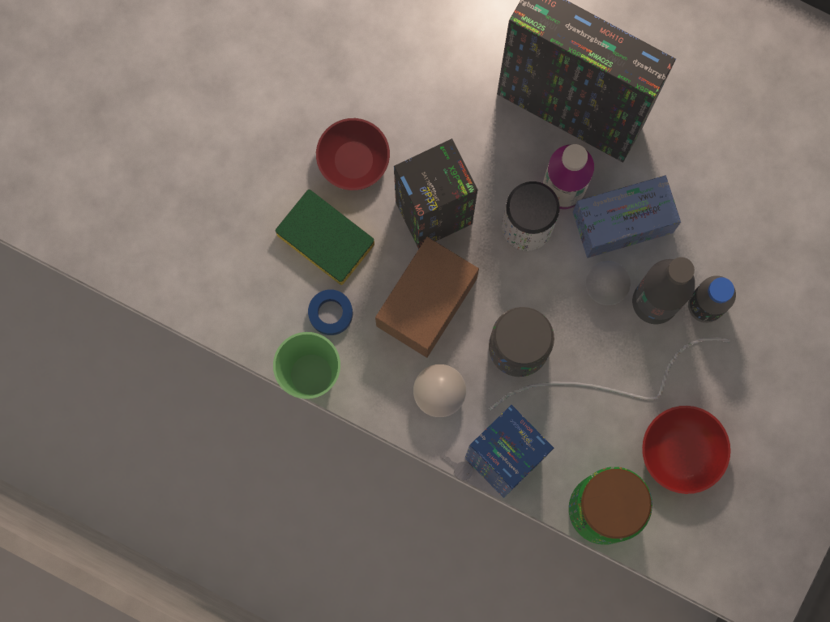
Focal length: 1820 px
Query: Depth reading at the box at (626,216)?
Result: 228 cm.
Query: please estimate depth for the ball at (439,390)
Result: 225 cm.
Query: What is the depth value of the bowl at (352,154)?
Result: 236 cm.
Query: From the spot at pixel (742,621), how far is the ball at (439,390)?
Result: 48 cm.
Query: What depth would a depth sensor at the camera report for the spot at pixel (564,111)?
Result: 229 cm.
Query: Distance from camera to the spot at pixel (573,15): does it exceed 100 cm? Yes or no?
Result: Yes.
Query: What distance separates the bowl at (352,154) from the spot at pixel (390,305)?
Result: 23 cm.
